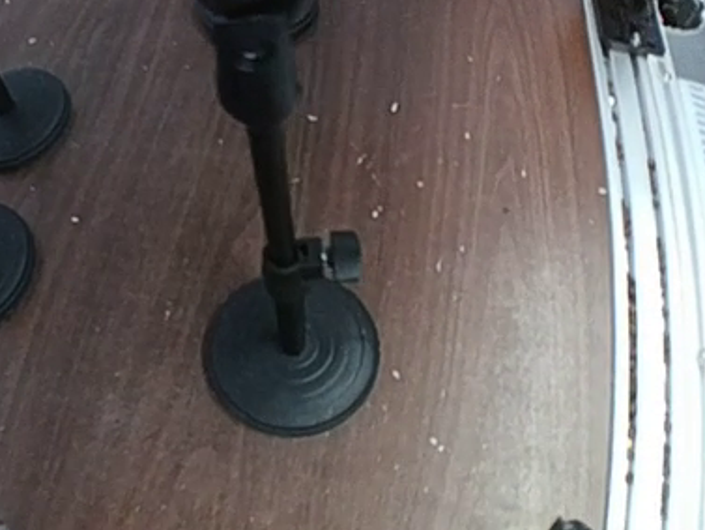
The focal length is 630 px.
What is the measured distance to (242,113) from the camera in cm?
18.1

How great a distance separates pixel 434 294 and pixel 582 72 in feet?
0.890

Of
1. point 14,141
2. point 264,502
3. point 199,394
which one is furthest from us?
point 14,141

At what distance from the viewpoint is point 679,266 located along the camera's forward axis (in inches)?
18.04

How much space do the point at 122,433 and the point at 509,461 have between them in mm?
254

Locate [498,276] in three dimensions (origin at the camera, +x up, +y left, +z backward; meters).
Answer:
(-0.008, -0.106, -0.449)

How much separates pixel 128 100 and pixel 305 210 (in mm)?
192

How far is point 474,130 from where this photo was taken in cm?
50.5

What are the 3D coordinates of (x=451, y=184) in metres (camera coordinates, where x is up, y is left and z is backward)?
(0.061, -0.077, -0.481)

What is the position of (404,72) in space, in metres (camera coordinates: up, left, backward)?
(0.166, -0.048, -0.530)

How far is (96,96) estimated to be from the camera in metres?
0.507

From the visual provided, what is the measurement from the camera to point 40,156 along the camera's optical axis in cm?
47.2

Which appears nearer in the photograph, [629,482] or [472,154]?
[629,482]

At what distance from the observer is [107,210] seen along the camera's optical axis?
0.457 meters

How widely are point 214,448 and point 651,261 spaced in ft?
1.156

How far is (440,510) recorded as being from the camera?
37.7cm

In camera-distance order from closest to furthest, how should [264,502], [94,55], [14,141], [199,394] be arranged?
[264,502] → [199,394] → [14,141] → [94,55]

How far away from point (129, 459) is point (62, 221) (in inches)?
7.66

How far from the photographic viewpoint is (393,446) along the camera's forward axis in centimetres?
39.4

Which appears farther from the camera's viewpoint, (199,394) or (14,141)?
(14,141)

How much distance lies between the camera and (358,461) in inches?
15.29

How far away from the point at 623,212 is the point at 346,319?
0.811ft

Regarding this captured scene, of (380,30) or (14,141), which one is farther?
(380,30)
